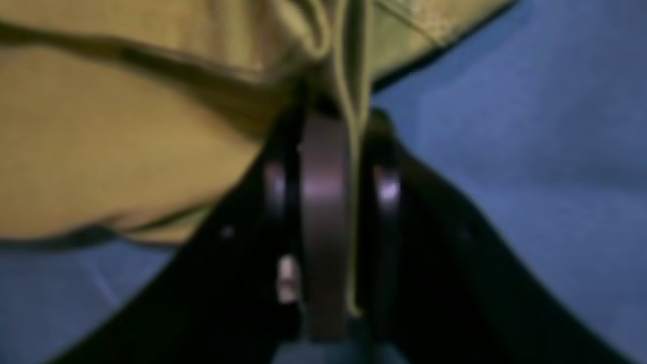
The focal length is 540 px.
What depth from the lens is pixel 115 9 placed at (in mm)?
136

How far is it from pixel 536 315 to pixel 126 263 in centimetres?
13.4

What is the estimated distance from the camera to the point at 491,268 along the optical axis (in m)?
0.071

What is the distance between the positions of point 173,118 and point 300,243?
0.196 feet

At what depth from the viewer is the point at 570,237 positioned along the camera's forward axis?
11.5cm

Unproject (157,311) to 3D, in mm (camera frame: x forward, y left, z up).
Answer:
(68, 20, -16)

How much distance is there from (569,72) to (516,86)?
0.011 m

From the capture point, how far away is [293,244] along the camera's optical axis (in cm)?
9.7

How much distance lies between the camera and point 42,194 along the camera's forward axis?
0.493ft

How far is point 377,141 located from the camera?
9.9cm

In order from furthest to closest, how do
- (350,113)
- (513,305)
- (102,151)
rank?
(102,151) > (350,113) > (513,305)

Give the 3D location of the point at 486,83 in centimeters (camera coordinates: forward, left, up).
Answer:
(12.1, -3.7, 2.2)

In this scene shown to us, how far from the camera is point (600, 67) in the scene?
111 millimetres

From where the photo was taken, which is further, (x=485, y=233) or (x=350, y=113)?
(x=350, y=113)

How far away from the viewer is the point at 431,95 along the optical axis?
12.6 centimetres

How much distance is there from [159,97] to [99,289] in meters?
0.074

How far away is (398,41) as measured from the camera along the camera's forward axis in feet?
0.360

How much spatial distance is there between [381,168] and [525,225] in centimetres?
4.5

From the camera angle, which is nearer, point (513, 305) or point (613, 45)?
point (513, 305)

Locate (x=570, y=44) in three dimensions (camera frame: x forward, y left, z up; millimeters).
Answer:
(113, -53, 29)

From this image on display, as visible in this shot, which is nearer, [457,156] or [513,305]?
[513,305]

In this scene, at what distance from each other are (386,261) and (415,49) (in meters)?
0.045

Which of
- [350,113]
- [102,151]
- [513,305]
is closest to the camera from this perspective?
[513,305]
